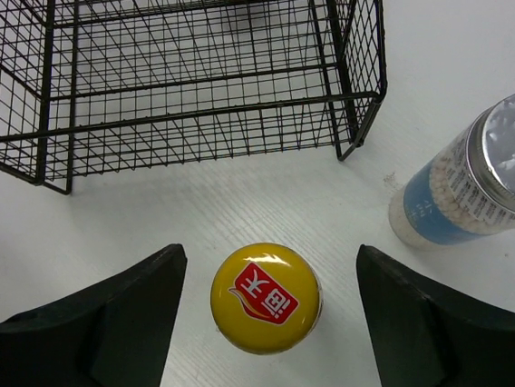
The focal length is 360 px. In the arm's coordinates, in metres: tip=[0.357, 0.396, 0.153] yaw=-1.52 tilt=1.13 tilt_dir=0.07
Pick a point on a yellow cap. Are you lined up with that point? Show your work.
Yellow cap: at (266, 297)
Going straight down, the gripper lands at: (268, 252)
Error right in the picture ≈ 0.001 m
Error up in the picture ≈ -0.019 m
Picture right, in the arm's axes = (cos(yaw), sin(yaw)) = (cos(-1.52), sin(-1.52)) = (0.051, -0.999)
Picture up, in the arm's axes = (-sin(yaw), cos(yaw)) = (0.999, 0.051)
Move = error right * picture right + error up * picture up = 0.001 * (0.051, -0.999) + (-0.019) * (0.999, 0.051) = (-0.019, -0.002) m
New position = tip + move = (0.357, 0.396) + (-0.019, -0.002) = (0.338, 0.394) m
Length of the move = sqrt((-0.019)^2 + (-0.002)^2) = 0.019 m
Lined up (within 0.02 m)? 0.019 < 0.02, so yes
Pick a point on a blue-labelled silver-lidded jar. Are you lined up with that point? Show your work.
Blue-labelled silver-lidded jar: at (490, 176)
Going straight down, the gripper lands at: (268, 252)
Error right in the picture ≈ 0.098 m
Error up in the picture ≈ 0.033 m
Picture right, in the arm's axes = (cos(yaw), sin(yaw)) = (cos(-1.52), sin(-1.52)) = (0.051, -0.999)
Picture up, in the arm's axes = (-sin(yaw), cos(yaw)) = (0.999, 0.051)
Move = error right * picture right + error up * picture up = 0.098 * (0.051, -0.999) + 0.033 * (0.999, 0.051) = (0.038, -0.096) m
New position = tip + move = (0.357, 0.396) + (0.038, -0.096) = (0.395, 0.300) m
Length of the move = sqrt(0.038^2 + (-0.096)^2) = 0.103 m
Lined up (within 0.02 m)? 0.103 >= 0.02, so no
